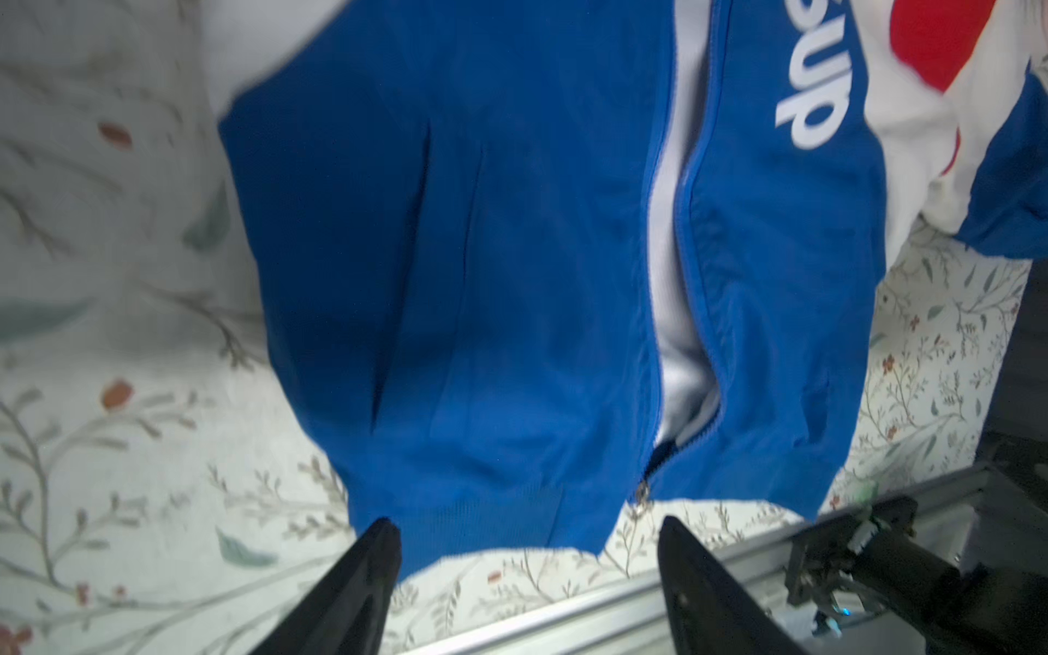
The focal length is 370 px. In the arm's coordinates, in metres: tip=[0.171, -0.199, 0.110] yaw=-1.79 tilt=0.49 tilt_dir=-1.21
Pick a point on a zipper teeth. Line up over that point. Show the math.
Zipper teeth: pixel (711, 101)
Going straight down, the gripper lands at: (462, 426)
Offset right in the picture ≈ 0.133 m
Offset up in the picture ≈ 0.133 m
Picture right, in the arm's axes = (cos(yaw), sin(yaw)) = (cos(-1.79), sin(-1.79)) = (-0.217, -0.976)
Picture up, in the arm's axes = (-sin(yaw), cos(yaw)) = (0.976, -0.217)
Move = offset right × picture right + offset up × picture up = 0.133 × (-0.217, -0.976) + 0.133 × (0.976, -0.217) = (0.101, -0.159) m
Target = tip + move = (0.171, -0.199) + (0.101, -0.159) = (0.272, -0.358) m
Length of the move = √(0.101² + (-0.159)²) = 0.188 m
Already lined up (within 0.02 m)? 0.188 ≥ 0.02, so no
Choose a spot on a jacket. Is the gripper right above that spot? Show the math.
Jacket: pixel (445, 148)
Going straight down, the gripper lands at: (462, 426)
Offset right in the picture ≈ -0.001 m
Offset up in the picture ≈ 0.101 m
Picture right, in the arm's axes = (cos(yaw), sin(yaw)) = (cos(-1.79), sin(-1.79)) = (-0.217, -0.976)
Picture up, in the arm's axes = (-sin(yaw), cos(yaw)) = (0.976, -0.217)
Move = offset right × picture right + offset up × picture up = -0.001 × (-0.217, -0.976) + 0.101 × (0.976, -0.217) = (0.099, -0.021) m
Target = tip + move = (0.171, -0.199) + (0.099, -0.021) = (0.270, -0.220) m
Length of the move = √(0.099² + (-0.021)²) = 0.101 m
Lined up (within 0.02 m)? 0.101 ≥ 0.02, so no
